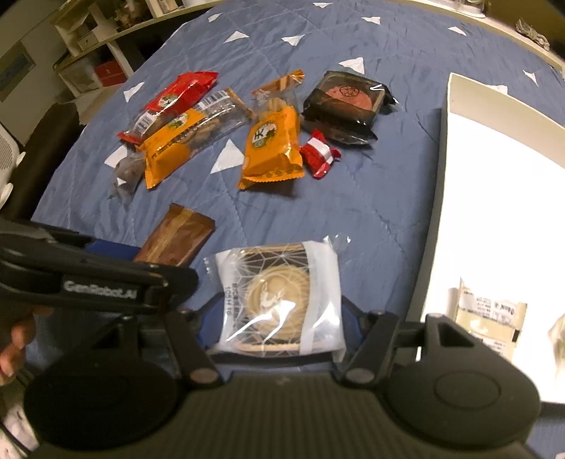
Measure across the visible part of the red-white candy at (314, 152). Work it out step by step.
Physical size ≈ 3.2 cm
Opposite edges: (305, 142), (330, 169)
Apparent size = √((330 - 305)² + (169 - 142)²) = 37 px
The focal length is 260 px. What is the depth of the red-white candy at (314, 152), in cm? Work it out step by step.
Depth = focal length × physical size / apparent size = 260 × 3.2 / 37 = 22.5 cm
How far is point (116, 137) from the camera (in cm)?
27.1
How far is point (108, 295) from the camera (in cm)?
8.8
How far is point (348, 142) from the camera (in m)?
0.220
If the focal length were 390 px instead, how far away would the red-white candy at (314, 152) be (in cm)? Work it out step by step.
Depth = focal length × physical size / apparent size = 390 × 3.2 / 37 = 33.7 cm
